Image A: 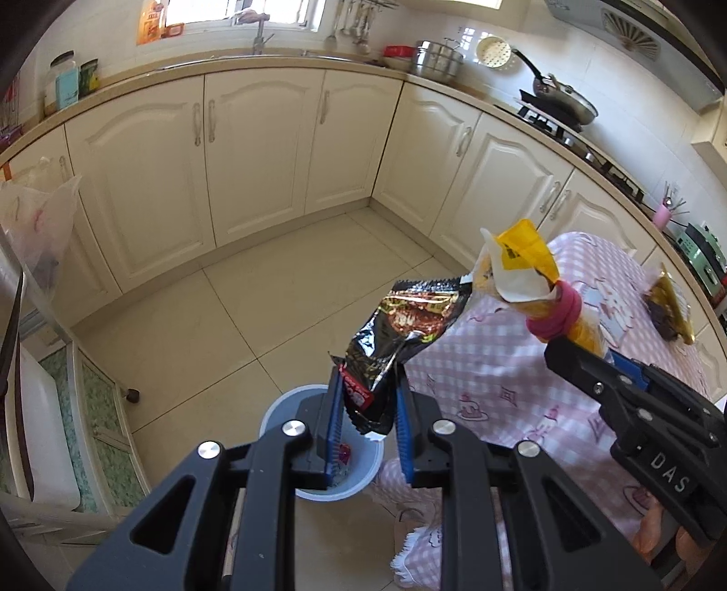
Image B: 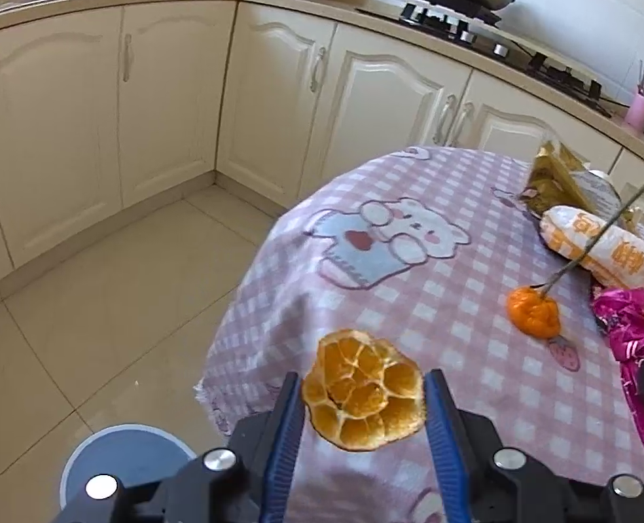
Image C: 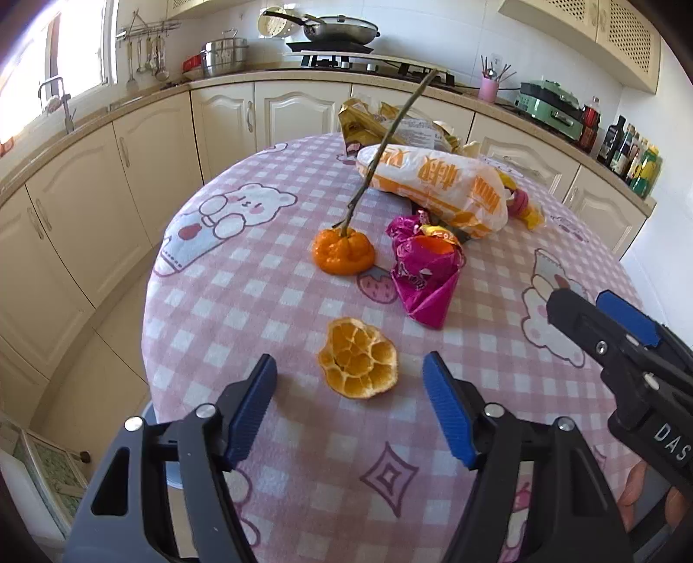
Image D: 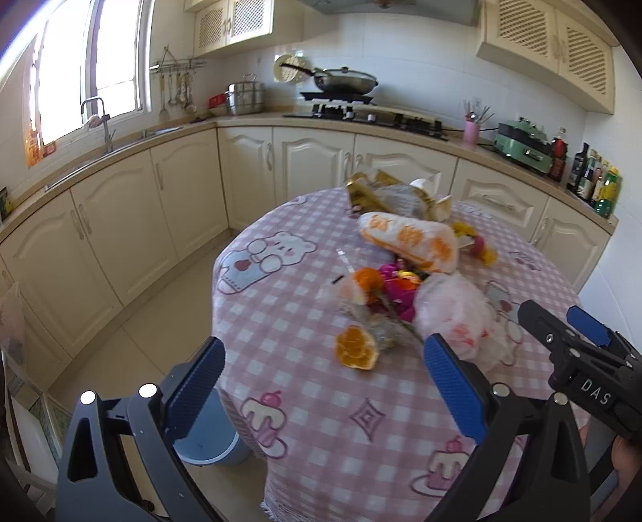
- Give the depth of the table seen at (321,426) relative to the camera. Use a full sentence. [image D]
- Measured from the camera, the table seen at (321,426) is 151 mm away.
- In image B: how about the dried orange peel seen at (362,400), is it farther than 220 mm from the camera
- nope
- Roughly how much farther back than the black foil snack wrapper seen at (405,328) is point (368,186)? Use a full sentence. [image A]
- Behind the black foil snack wrapper seen at (405,328), at a greater camera distance, sits point (368,186), by 1270 mm.
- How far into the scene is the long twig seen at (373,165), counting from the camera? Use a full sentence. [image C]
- The long twig seen at (373,165) has a depth from the camera of 141 mm.
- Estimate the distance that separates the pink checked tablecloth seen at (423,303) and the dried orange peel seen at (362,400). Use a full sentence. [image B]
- The distance separating the pink checked tablecloth seen at (423,303) and the dried orange peel seen at (362,400) is roughly 126 mm.
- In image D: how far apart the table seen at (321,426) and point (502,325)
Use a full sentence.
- distance from the table seen at (321,426) to point (502,325) is roughly 225 mm
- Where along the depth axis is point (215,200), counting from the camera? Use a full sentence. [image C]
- Point (215,200) lies at roughly 218 mm from the camera.
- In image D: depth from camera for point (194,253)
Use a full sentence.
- The z-distance from the camera to point (194,253) is 1351 mm.
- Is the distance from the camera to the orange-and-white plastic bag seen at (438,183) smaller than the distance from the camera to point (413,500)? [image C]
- nope
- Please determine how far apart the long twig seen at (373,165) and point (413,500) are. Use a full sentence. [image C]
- The straight-line distance between the long twig seen at (373,165) and point (413,500) is 172 mm.
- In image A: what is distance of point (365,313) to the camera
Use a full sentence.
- Point (365,313) lies at roughly 1065 mm from the camera.
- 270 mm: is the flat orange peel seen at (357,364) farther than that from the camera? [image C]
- nope
